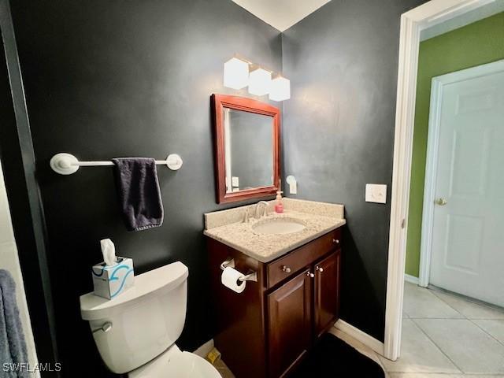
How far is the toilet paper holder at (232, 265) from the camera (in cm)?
102.1
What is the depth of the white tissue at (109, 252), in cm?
92.1
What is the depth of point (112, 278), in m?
0.904
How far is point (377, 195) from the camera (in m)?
1.351
